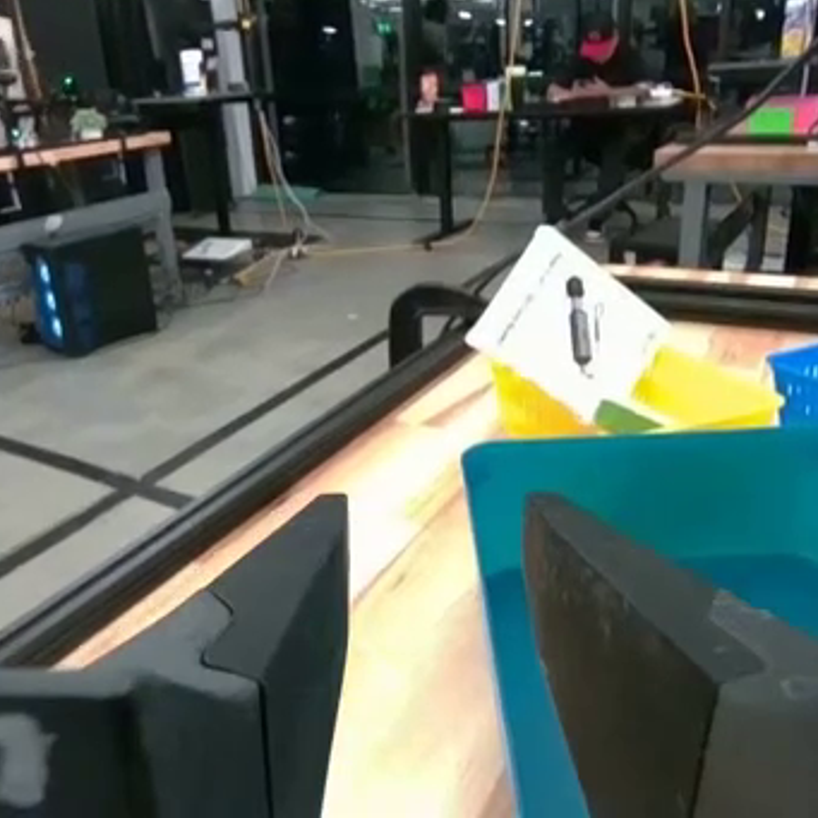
How far in the gripper's pointing direction does the bin at (752,552) lie beyond the fingertips in metres? Round it. Format: JSON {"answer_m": 0.24}
how do i move the hand so it points straight at the bin at (752,552), left/right and up/down
Report lengths in metres. Round it. Format: JSON Positive means right and up. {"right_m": 0.18, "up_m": -0.15}
